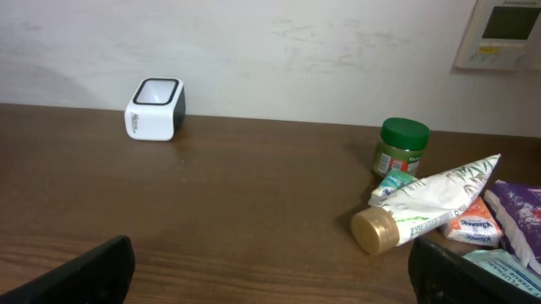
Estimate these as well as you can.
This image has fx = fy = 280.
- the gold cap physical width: 49mm
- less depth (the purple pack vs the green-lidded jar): The purple pack
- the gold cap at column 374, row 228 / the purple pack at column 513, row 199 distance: 183mm
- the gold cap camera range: 284mm
